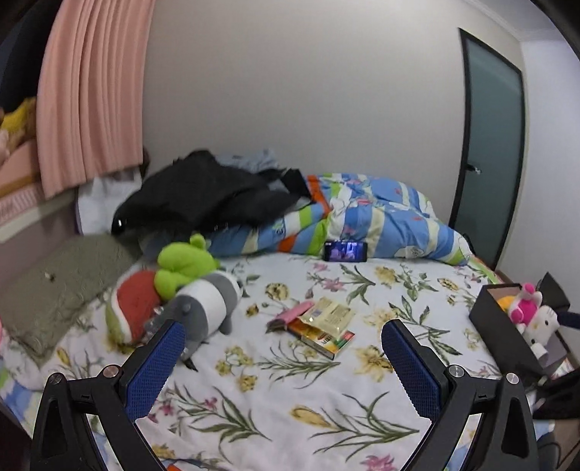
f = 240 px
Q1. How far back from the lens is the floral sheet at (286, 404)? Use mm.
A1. about 328mm

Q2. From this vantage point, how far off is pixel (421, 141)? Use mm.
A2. about 1286mm

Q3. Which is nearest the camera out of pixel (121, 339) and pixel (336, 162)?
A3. pixel (121, 339)

